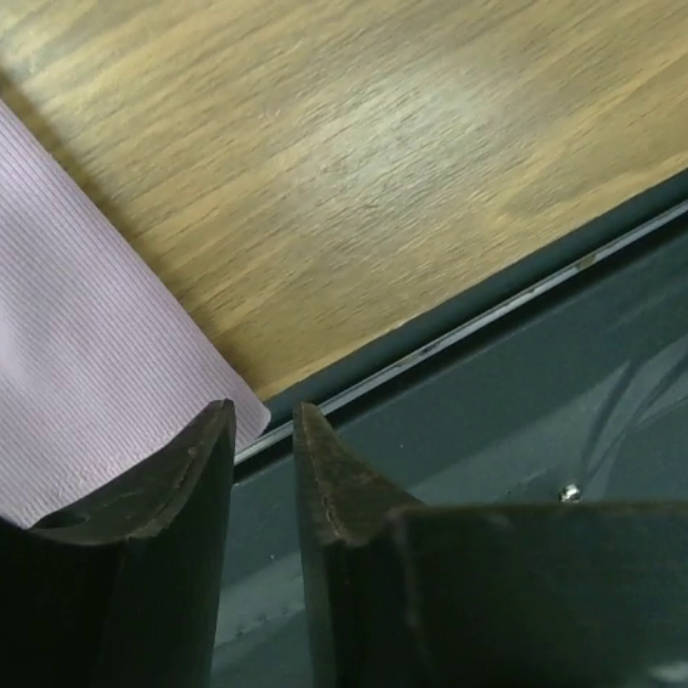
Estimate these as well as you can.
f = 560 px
Can you confirm the ribbed fabric @ (x=9, y=357) lies to the right of the end effector?
Answer: Nope
